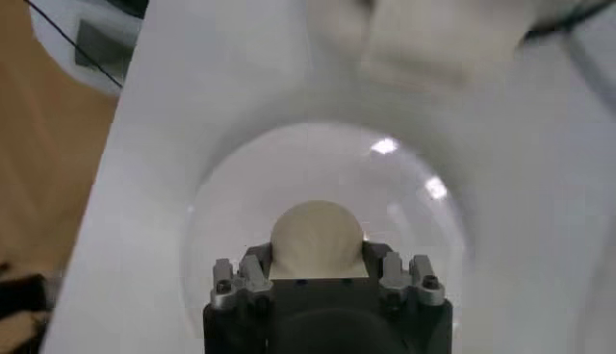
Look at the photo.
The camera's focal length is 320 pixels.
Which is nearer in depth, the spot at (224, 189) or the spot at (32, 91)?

The spot at (224, 189), it seems.

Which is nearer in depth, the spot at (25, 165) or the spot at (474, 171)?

The spot at (474, 171), it seems.

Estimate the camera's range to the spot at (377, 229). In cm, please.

36.7 cm from the camera.

